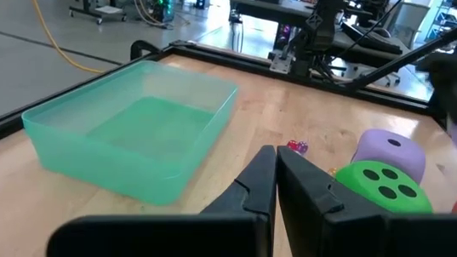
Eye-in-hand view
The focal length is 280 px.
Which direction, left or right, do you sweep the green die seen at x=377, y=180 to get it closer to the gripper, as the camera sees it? Left
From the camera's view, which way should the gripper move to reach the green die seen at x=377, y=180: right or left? Right
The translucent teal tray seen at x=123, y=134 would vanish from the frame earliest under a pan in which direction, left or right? Right
